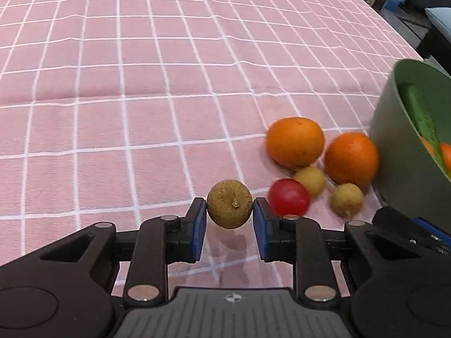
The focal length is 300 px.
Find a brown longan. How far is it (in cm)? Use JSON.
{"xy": [230, 204], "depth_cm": 13.9}
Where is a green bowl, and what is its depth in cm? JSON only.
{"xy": [389, 123], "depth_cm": 20.6}
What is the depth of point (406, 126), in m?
0.187
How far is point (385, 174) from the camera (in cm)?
21.6
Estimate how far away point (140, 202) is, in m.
0.178
